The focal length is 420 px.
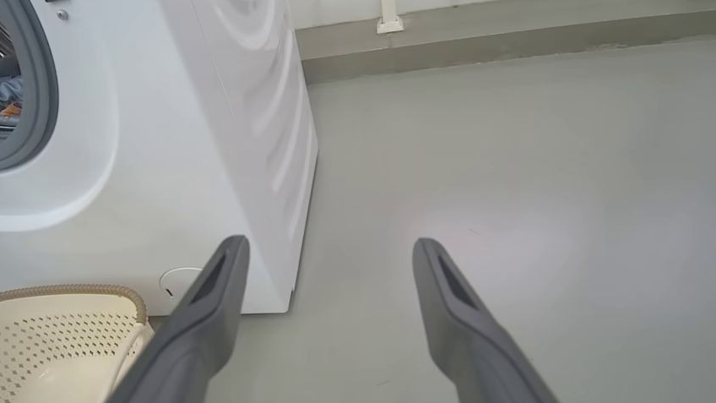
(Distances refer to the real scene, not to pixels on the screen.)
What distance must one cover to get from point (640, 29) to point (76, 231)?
121.1 centimetres

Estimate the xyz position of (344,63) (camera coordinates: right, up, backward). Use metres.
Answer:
(-0.035, 0.357, -1.052)

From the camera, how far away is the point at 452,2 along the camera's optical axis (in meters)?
1.130

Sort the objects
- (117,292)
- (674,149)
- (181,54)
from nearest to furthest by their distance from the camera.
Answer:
(181,54), (117,292), (674,149)

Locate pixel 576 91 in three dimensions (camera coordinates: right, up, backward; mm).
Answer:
(458, 232, -895)

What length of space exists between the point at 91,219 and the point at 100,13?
0.244 metres

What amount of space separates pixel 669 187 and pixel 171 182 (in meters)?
0.697

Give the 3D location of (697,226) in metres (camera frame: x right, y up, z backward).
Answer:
(0.458, -0.032, -0.589)

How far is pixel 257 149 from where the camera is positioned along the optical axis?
0.467 meters

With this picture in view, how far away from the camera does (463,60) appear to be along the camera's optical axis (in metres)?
1.059

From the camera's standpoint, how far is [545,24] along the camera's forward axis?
100.6cm

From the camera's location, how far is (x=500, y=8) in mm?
1100

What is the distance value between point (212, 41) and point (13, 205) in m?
0.326

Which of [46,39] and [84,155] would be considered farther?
[84,155]

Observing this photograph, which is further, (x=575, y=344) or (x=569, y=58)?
(x=569, y=58)

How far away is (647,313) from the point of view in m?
0.506

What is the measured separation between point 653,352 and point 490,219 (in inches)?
9.95

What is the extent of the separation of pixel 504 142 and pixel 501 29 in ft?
1.267

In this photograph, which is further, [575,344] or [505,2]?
[505,2]

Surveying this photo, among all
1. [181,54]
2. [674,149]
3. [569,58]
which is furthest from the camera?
[569,58]

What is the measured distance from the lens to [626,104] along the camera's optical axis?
0.830m

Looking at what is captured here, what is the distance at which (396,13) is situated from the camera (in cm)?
103.9

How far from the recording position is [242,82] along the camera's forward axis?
0.426 metres
